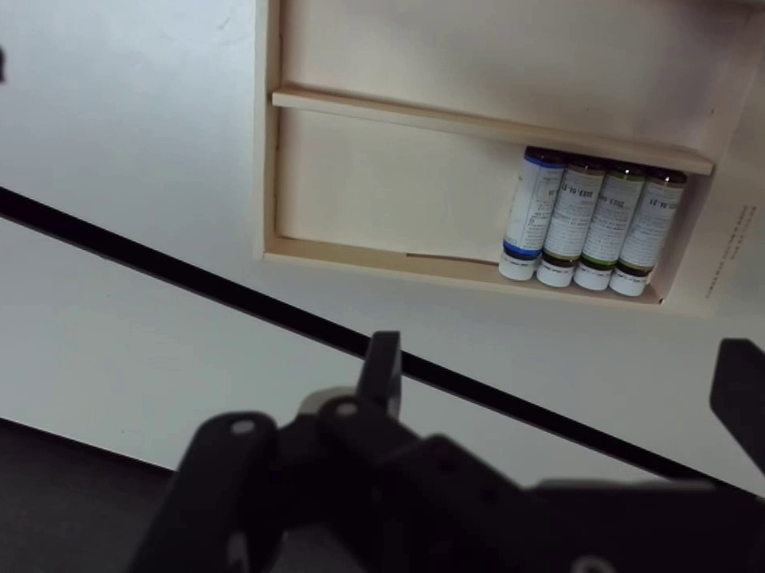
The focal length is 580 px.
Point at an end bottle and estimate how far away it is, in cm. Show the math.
Pixel: (532, 208)
Edges: (513, 280), (547, 150)
Apparent span = √((547 − 513)² + (280 − 150)²) = 134 px
Physical span ≈ 8.0 cm
Depth = focal length × physical span ÷ apparent span = 580 × 8.0 ÷ 134 = 34.6 cm
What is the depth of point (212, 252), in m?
0.361
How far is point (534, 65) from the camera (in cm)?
31.8
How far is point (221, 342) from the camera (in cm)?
39.1
